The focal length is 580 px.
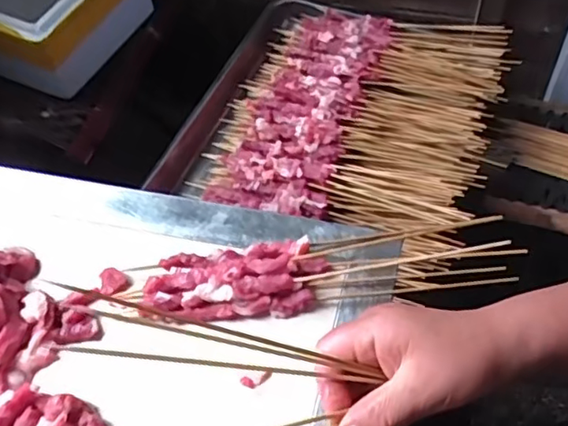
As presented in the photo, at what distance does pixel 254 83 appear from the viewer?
2.528 ft

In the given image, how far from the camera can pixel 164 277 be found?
1.440ft

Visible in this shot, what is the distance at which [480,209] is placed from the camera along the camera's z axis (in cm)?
76.6

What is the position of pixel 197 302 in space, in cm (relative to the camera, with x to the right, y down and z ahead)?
(-6.1, 6.4, 43.0)

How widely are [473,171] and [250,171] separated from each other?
255mm

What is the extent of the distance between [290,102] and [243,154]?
9.9cm

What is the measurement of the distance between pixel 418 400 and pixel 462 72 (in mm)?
550

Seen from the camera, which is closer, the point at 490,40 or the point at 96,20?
the point at 490,40

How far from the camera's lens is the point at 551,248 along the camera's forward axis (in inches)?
28.75

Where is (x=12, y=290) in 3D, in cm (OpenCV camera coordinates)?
(-19.6, 5.7, 45.3)

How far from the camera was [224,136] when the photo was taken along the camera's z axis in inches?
28.62

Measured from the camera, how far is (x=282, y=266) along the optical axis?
43.4 cm

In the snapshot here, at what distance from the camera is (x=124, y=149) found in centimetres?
114.7

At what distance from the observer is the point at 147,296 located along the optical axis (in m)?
0.433

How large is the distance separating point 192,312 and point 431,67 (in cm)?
49.2

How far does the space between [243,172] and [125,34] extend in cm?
41.0

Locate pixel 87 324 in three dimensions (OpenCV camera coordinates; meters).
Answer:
(-0.140, 0.081, 0.441)

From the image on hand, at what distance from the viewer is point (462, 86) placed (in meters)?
0.733

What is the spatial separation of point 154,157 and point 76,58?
1.002 ft
